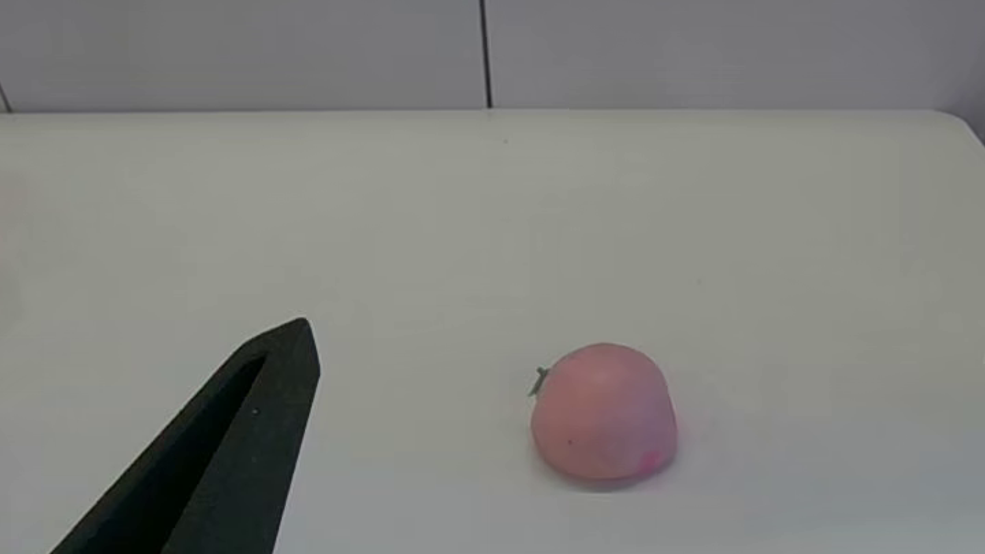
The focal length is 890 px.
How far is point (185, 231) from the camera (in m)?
0.552
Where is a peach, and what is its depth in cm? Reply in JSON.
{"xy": [603, 412], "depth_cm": 34.5}
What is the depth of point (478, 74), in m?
0.674
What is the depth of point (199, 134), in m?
0.670
